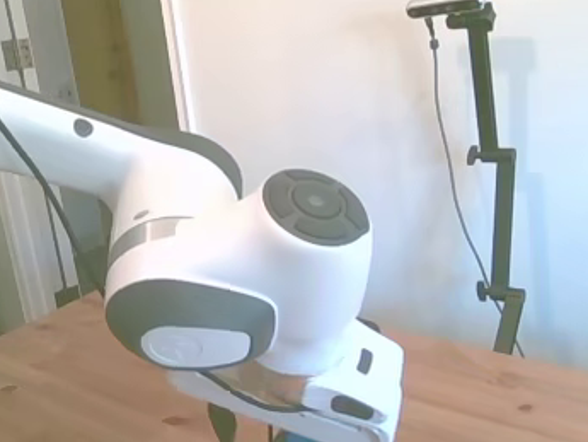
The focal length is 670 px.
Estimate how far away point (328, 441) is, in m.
0.554
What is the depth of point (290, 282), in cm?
41.0
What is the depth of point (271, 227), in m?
0.398
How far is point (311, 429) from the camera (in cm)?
55.3
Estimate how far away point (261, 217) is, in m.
0.404
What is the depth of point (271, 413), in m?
0.559
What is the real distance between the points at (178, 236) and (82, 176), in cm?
10.8
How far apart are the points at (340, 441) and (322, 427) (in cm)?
1.9
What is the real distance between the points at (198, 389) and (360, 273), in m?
0.225
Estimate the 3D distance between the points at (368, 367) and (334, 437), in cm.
8.8
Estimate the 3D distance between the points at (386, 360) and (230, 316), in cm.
16.3
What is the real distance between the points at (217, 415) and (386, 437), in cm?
16.4
